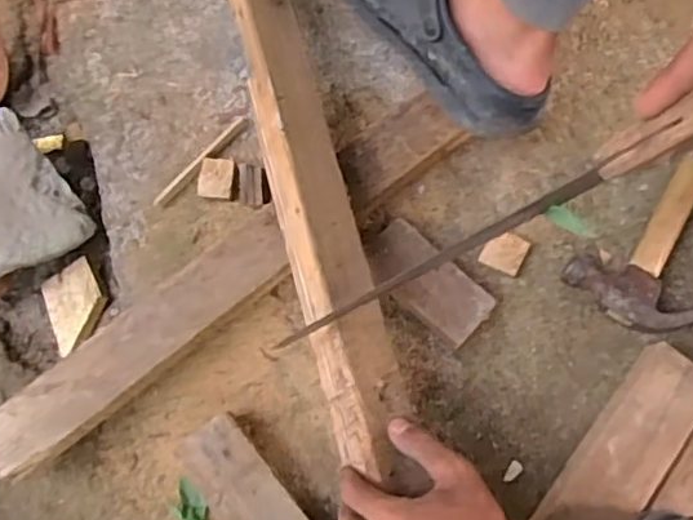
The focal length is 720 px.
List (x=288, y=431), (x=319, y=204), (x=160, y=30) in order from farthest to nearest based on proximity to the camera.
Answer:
(x=160, y=30), (x=288, y=431), (x=319, y=204)

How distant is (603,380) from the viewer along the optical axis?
63.2 centimetres

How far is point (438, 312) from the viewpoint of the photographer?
614 millimetres

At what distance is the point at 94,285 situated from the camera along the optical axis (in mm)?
690

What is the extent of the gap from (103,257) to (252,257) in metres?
0.185

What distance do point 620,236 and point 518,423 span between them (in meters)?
0.197

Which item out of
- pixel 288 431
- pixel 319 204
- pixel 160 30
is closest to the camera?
pixel 319 204

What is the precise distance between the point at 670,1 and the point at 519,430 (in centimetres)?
44.8

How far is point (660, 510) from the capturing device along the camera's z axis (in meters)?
0.555

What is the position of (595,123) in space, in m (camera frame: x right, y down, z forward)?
(0.239, -0.131, 0.681)

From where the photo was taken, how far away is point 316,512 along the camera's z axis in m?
0.621

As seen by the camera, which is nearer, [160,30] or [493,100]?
[493,100]

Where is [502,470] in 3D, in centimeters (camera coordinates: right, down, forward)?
(13.6, 18.3, 62.3)

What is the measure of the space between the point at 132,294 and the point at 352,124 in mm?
261

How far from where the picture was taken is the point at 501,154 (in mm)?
677

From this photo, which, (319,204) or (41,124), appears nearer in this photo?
(319,204)

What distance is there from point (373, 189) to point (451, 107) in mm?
97

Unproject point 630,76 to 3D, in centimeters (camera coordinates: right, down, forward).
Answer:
(27.7, -17.8, 69.0)

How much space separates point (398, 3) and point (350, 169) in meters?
0.148

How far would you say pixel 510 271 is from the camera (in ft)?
2.100

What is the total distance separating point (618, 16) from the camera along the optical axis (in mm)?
704

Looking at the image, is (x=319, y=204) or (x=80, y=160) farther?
(x=80, y=160)

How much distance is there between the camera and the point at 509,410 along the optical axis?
2.075 ft
